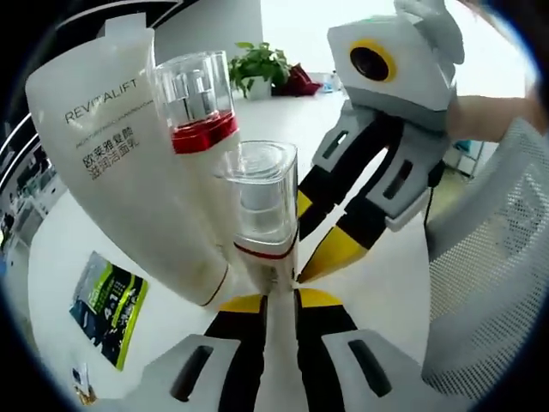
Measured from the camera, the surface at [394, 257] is 15.6 cm away.
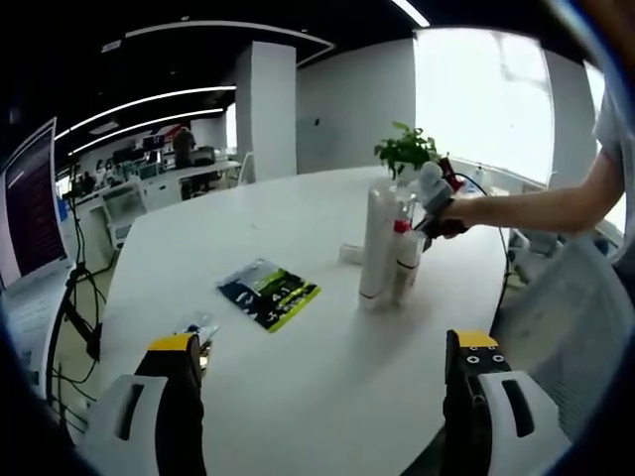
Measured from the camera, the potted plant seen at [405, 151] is 97.9 cm away.
